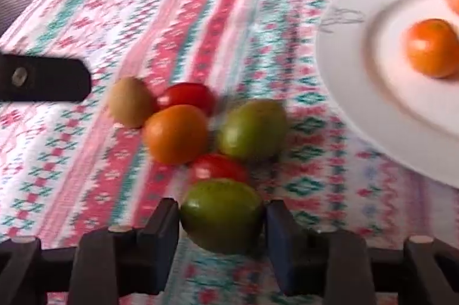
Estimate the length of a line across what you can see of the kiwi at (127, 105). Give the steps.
Real size: about 2.6 cm
Edges: (114, 121), (146, 85)
Size in pixels = sqrt((146 - 114)^2 + (121 - 85)^2) = 48 px
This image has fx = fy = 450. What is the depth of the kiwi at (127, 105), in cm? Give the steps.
Distance = focal length * real size / size in pixels = 450 * 2.6 / 48 = 24.4 cm
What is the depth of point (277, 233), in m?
0.11
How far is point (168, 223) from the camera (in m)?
0.12
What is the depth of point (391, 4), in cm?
26.4
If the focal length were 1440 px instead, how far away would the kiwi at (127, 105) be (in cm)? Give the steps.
Distance = focal length * real size / size in pixels = 1440 * 2.6 / 48 = 78.0 cm
